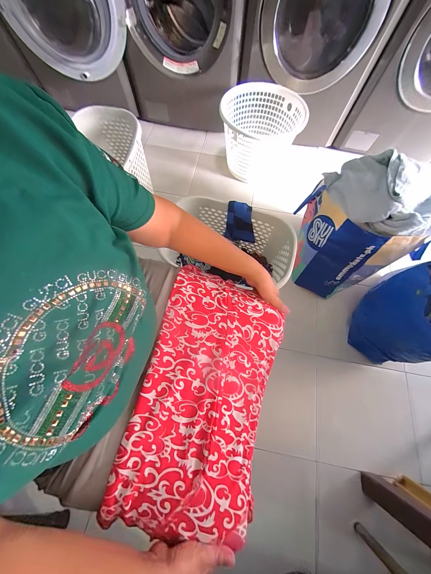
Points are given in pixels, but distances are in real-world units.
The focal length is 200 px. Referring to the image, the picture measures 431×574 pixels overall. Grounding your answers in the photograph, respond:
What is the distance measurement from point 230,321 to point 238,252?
5.94 inches

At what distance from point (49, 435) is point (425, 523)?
36.06 inches

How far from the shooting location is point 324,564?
2.103ft

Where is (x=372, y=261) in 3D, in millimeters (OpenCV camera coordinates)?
(607, -99, 770)

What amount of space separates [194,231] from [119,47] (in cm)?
134.6

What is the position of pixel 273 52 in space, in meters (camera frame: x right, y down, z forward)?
(0.270, -1.088, 0.925)

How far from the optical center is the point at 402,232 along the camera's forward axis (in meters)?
0.686

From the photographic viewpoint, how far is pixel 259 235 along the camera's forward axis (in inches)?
31.66

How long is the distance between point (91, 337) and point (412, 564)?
1.279m

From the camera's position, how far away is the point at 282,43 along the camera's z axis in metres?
1.112

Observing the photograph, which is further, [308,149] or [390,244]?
[308,149]

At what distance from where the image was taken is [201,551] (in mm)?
302

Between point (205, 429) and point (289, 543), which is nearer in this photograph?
point (205, 429)

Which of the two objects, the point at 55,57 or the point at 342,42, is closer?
the point at 55,57

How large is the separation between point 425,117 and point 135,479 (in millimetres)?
2040

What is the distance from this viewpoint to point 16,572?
0.732 ft

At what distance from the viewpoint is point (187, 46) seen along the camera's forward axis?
1.223 metres

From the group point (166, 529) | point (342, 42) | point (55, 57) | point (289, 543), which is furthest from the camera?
point (342, 42)

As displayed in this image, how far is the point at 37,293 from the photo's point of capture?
0.178 m

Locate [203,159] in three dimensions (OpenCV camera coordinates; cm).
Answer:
(-8.6, -88.5, 138.9)

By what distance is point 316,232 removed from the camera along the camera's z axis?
83.3 centimetres

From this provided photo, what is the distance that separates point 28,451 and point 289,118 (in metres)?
1.574

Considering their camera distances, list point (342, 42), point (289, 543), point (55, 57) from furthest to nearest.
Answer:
1. point (342, 42)
2. point (55, 57)
3. point (289, 543)
